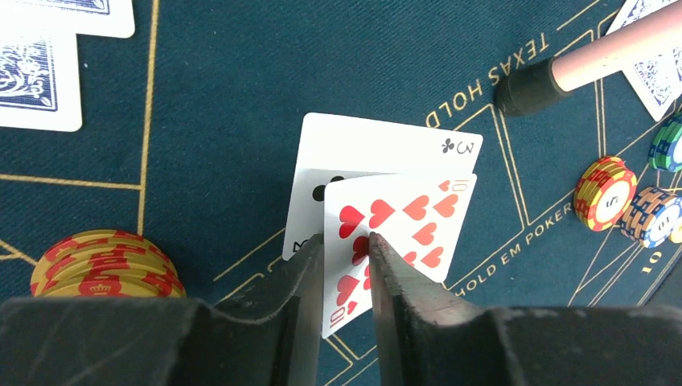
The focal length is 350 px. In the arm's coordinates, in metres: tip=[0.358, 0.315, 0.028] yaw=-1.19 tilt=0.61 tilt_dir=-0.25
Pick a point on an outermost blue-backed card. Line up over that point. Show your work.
Outermost blue-backed card: at (39, 54)
Where the gripper would land: (342, 259)
Error right in the picture ≈ -0.086 m
Error up in the picture ≈ 0.080 m
Picture right, in the arm's axes = (cos(yaw), sin(yaw)) = (cos(-1.19), sin(-1.19)) = (0.372, -0.928)
Picture up, in the arm's axes = (-sin(yaw), cos(yaw)) = (0.928, 0.372)
Move = error right × picture right + error up × picture up = -0.086 × (0.372, -0.928) + 0.080 × (0.928, 0.372) = (0.042, 0.110) m
Target = tip + move = (0.358, 0.315) + (0.042, 0.110) = (0.400, 0.425) m
Length of the move = √(0.042² + 0.110²) = 0.118 m
Already lined up (within 0.02 m)? 0.118 ≥ 0.02, so no
